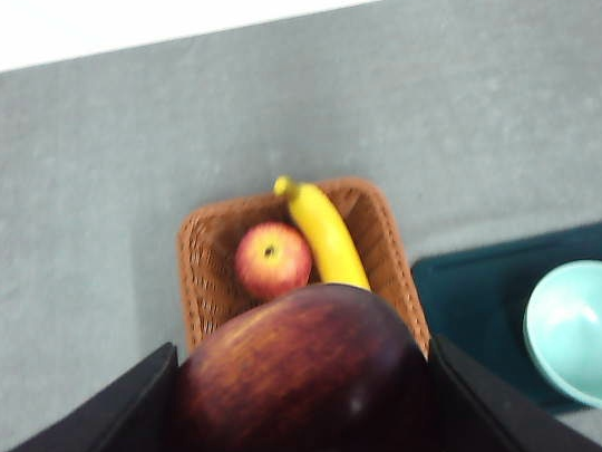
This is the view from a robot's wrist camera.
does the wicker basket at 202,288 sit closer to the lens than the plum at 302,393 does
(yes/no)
No
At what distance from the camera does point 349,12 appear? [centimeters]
65.4cm
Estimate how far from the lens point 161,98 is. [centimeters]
60.9cm
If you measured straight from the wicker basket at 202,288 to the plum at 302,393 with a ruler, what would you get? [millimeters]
370mm
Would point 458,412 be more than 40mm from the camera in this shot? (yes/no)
Yes
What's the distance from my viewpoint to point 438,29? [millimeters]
635mm
